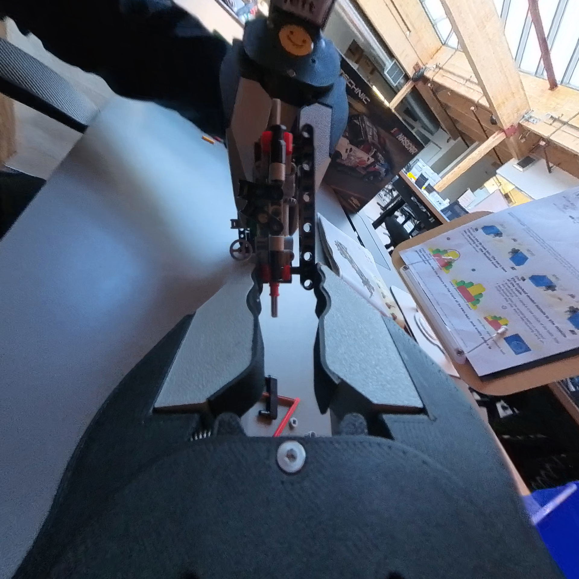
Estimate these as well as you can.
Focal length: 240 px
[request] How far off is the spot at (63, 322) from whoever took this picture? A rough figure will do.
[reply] 17 cm
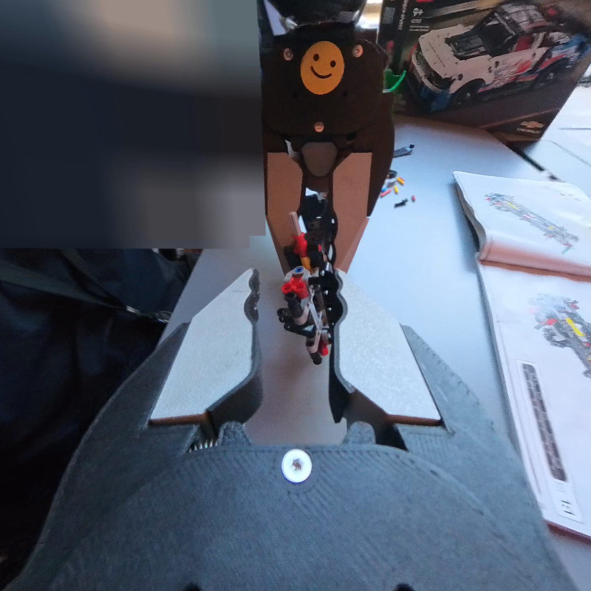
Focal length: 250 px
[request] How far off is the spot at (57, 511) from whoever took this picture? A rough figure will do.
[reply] 5 cm
